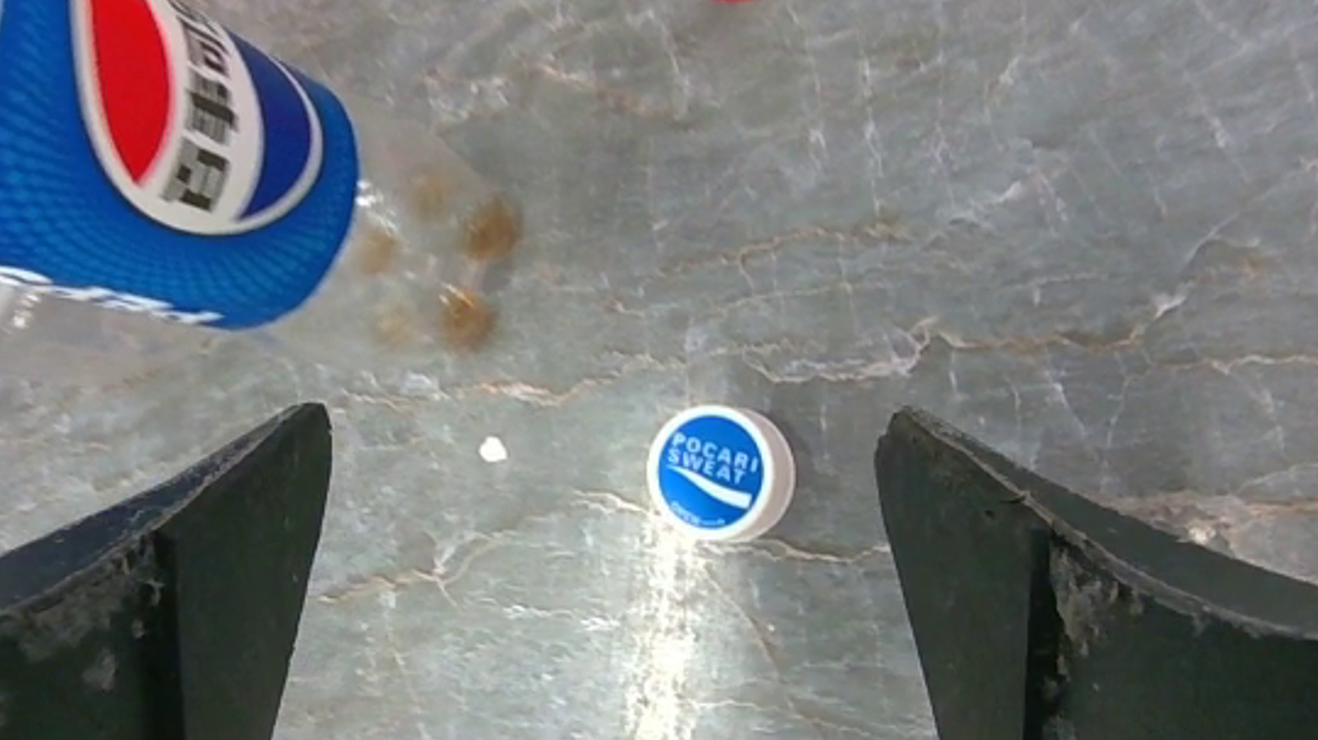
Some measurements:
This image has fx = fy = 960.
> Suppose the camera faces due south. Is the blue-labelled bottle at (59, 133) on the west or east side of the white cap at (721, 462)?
East.
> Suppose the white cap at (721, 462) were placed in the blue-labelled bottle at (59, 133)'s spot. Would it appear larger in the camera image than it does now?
Yes.
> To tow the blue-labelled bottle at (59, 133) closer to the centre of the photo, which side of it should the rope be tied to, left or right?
Right.
